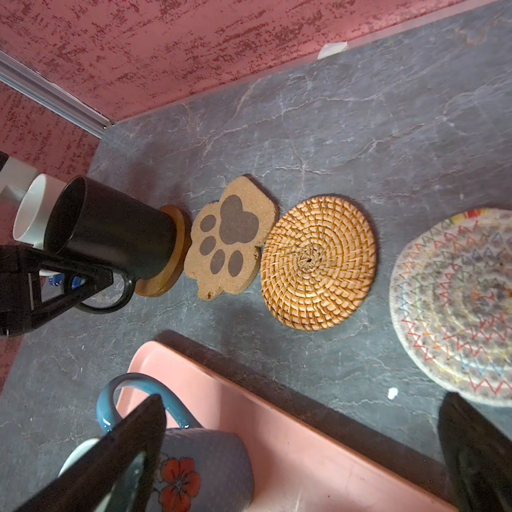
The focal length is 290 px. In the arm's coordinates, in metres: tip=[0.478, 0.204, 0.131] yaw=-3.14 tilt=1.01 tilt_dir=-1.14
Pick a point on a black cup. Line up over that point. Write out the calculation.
Black cup: pixel (114, 230)
Going straight down, the gripper lands at: (392, 397)
Error right in the image: about -0.227 m
Error up in the image: about 0.138 m
Image right, in the arm's axes = (cos(yaw), sin(yaw)) = (cos(-3.14), sin(-3.14)) = (-1.000, -0.002)
Image up, in the arm's axes = (-sin(yaw), cos(yaw)) = (0.002, -1.000)
Move = error right * image right + error up * image up = -0.227 * (-1.000, -0.002) + 0.138 * (0.002, -1.000) = (0.227, -0.138) m
Goal = tip + move = (0.478, 0.204) + (0.227, -0.138) = (0.705, 0.066) m
Length of the move = sqrt(0.227^2 + (-0.138)^2) = 0.266 m
Lined up before moving (within 0.02 m)? 0.266 >= 0.02, so no
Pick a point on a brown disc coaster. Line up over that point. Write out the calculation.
Brown disc coaster: pixel (177, 262)
Going straight down, the gripper lands at: (392, 397)
Error right in the image: about -0.219 m
Error up in the image: about 0.126 m
Image right, in the arm's axes = (cos(yaw), sin(yaw)) = (cos(-3.14), sin(-3.14)) = (-1.000, -0.002)
Image up, in the arm's axes = (-sin(yaw), cos(yaw)) = (0.002, -1.000)
Move = error right * image right + error up * image up = -0.219 * (-1.000, -0.002) + 0.126 * (0.002, -1.000) = (0.219, -0.126) m
Goal = tip + move = (0.478, 0.204) + (0.219, -0.126) = (0.697, 0.078) m
Length of the move = sqrt(0.219^2 + (-0.126)^2) = 0.253 m
Lined up before moving (within 0.02 m)? 0.253 >= 0.02, so no
